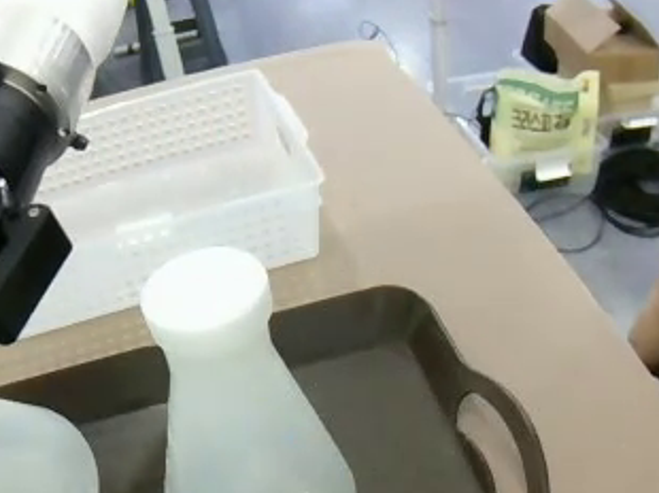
the upright flask seen at (241, 453) camera depth: 32.2 centimetres
d(the upright flask seen at (241, 453), pixel (511, 54)): 277.9 centimetres
pixel (511, 54) vs pixel (47, 247) depth delta: 255.7 centimetres
pixel (228, 281)–pixel (368, 56) distance: 62.6 centimetres
distance from camera to pixel (368, 56): 87.2 centimetres
extra camera distance pixel (547, 162) compared to pixel (228, 281): 170.1 centimetres
